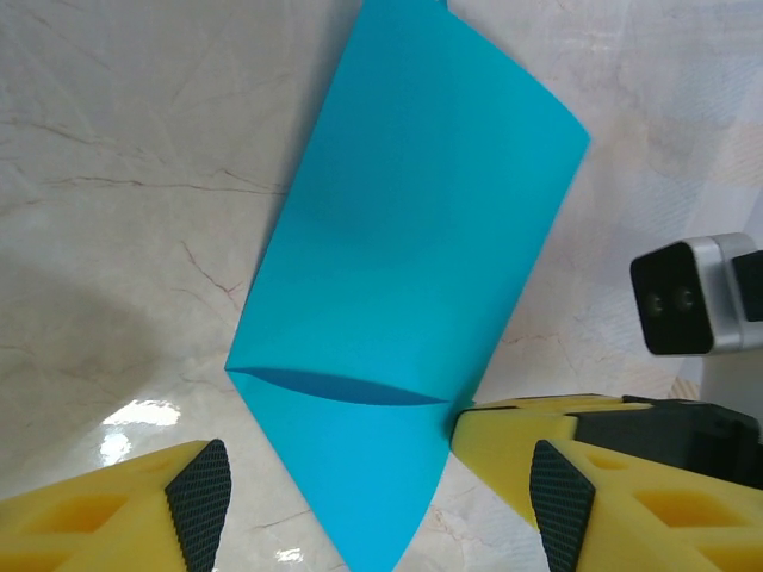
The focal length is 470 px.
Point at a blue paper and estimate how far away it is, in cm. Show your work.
Pixel: (441, 161)
Endpoints: (295, 481), (489, 43)
Size in the image = √((489 − 295)² + (481 − 43)²) = 479 px
Actual size ≈ 14.2 cm
Depth = focal length × actual size / size in the image = 470 × 14.2 / 479 = 13.9 cm
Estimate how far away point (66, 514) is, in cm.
6.8
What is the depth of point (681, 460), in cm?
13.8
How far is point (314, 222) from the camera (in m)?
0.12
